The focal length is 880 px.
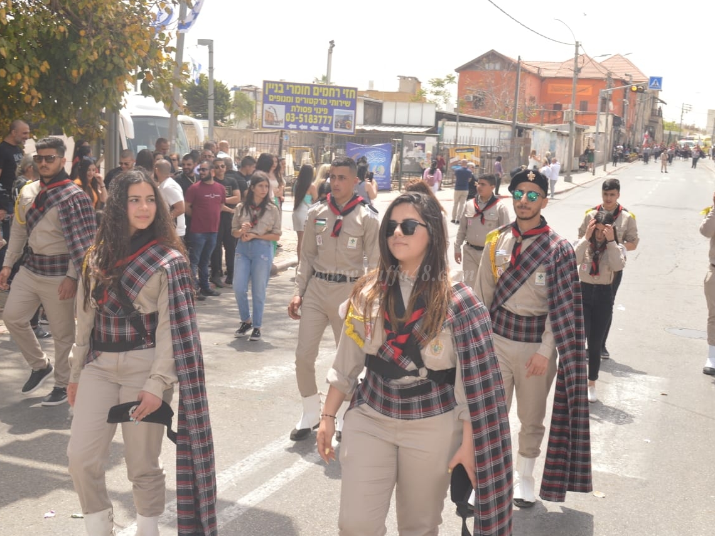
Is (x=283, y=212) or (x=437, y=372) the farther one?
(x=283, y=212)

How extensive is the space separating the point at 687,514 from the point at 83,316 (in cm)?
374

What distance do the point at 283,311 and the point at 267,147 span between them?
85.4ft

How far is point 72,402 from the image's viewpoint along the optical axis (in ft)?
14.0

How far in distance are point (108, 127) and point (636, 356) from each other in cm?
929

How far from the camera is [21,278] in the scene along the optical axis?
6.82 metres

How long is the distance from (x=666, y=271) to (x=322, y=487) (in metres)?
13.1

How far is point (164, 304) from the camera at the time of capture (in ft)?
13.4

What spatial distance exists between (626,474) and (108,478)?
347 centimetres

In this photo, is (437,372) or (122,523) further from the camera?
(122,523)

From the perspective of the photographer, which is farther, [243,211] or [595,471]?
[243,211]

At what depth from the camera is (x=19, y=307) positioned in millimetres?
6851

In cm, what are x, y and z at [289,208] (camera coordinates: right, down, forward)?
(-208, -184, 2707)

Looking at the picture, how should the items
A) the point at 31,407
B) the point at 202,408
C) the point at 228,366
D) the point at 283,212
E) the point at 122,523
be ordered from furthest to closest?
the point at 283,212 > the point at 228,366 > the point at 31,407 > the point at 122,523 > the point at 202,408

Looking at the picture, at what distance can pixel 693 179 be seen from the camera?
58.1m

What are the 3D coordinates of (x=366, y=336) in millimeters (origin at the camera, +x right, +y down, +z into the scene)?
(36, 278, 3581)

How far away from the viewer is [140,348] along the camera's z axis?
4.16 meters

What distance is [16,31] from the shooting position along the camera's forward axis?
10.9 meters

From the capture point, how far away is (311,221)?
664 centimetres

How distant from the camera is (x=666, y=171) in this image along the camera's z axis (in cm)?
6969

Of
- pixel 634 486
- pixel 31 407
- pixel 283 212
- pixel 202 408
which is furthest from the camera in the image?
pixel 283 212

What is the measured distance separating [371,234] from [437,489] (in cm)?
320

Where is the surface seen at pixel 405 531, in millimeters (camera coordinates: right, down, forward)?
(196, 1082, 3590)
